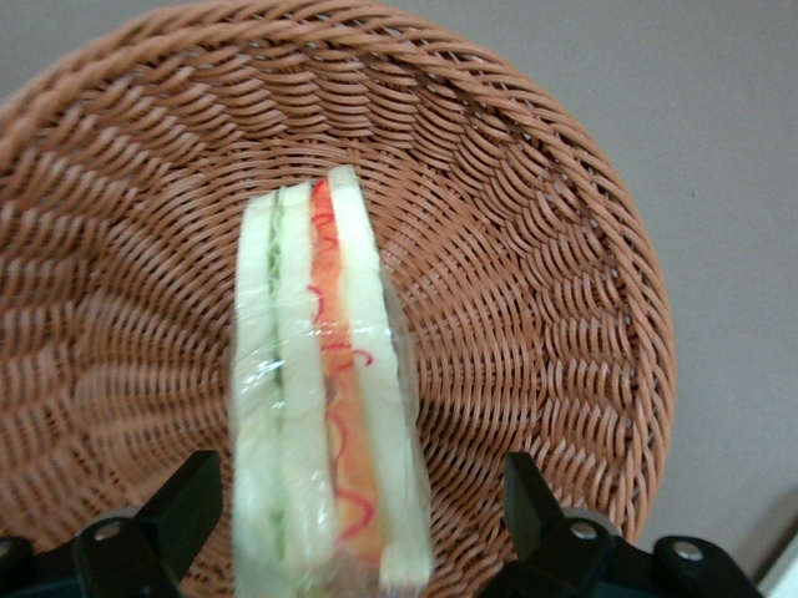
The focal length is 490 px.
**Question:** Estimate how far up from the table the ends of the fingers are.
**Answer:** 7.7 centimeters

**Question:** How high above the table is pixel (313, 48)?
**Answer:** 4.9 centimeters

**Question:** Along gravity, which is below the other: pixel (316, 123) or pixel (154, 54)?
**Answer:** Pixel (316, 123)

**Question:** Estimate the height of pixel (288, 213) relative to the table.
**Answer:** 5.0 centimeters

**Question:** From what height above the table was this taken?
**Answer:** 23.5 centimeters

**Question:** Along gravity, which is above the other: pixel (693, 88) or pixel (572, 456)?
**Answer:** Pixel (572, 456)

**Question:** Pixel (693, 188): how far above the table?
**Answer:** 0.0 centimeters

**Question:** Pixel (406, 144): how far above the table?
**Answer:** 1.6 centimeters

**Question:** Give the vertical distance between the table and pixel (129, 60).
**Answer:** 5.6 centimeters

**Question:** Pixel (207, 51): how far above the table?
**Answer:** 5.1 centimeters

